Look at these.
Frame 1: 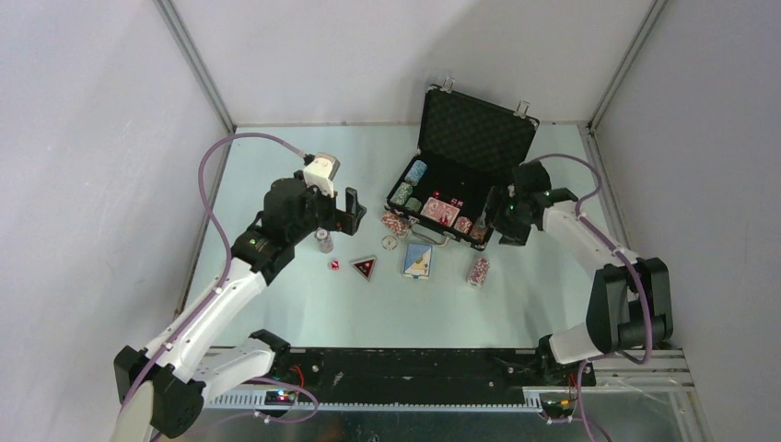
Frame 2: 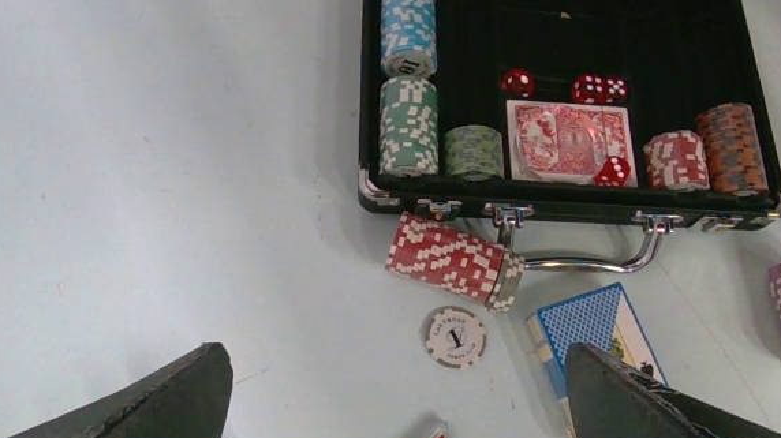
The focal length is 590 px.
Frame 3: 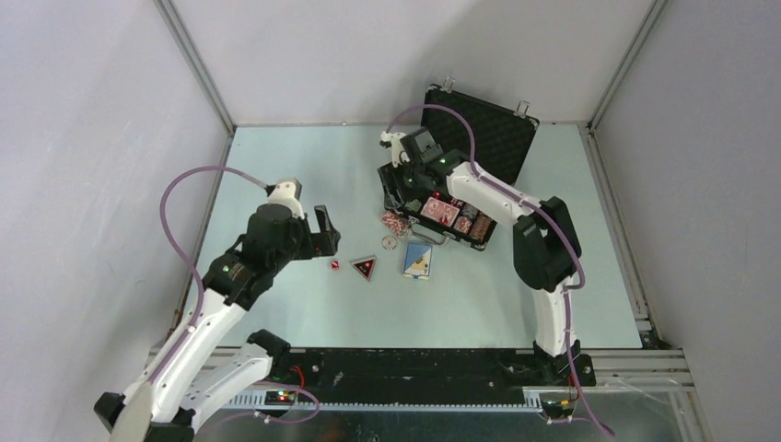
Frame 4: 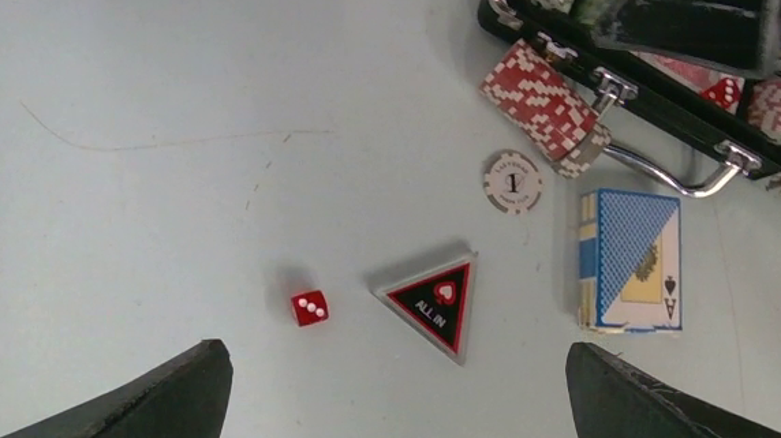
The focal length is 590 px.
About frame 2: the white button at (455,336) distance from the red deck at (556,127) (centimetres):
16.3
